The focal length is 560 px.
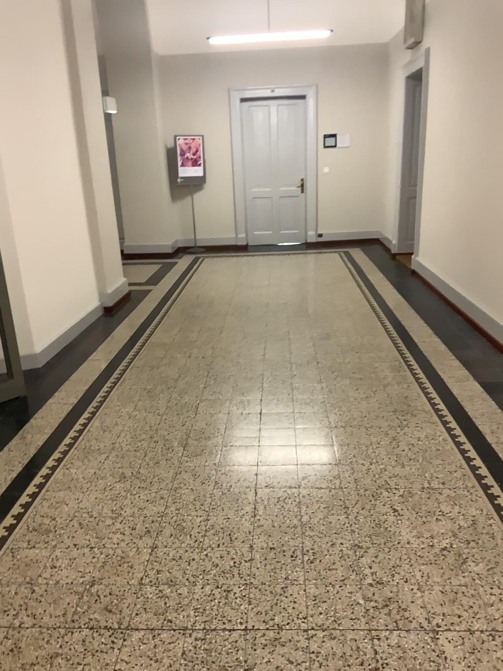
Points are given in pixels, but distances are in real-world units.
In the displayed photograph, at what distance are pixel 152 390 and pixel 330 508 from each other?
1684mm

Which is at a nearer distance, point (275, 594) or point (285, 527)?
point (275, 594)

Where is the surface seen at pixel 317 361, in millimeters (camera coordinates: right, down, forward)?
(492, 248, 4105)

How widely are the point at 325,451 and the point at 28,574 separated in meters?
1.49

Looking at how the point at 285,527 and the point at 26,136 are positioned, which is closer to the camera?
the point at 285,527

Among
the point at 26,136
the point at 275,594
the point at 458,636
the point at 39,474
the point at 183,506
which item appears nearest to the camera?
the point at 458,636

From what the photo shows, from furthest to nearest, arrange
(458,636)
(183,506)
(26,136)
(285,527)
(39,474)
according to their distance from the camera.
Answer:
(26,136) > (39,474) > (183,506) > (285,527) > (458,636)

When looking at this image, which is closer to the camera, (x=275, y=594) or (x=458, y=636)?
(x=458, y=636)

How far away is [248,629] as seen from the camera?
5.98 ft

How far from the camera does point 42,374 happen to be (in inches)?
161

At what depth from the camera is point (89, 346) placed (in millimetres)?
4672

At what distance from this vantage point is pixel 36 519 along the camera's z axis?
2430 mm

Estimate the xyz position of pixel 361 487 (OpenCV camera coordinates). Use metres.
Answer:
(0.51, 0.73, 2.56)

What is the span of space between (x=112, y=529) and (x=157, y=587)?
0.42 m

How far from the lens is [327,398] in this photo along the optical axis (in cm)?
350

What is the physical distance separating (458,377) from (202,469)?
1.90m

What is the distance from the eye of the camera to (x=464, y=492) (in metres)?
2.47

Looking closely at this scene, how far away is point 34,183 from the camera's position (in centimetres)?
427

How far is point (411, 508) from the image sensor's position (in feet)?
7.84

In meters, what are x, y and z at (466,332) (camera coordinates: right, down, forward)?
(1.78, 0.04, 4.58)

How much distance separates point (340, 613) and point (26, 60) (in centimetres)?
421

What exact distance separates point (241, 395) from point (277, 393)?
0.78ft

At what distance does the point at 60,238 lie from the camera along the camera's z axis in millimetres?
4766
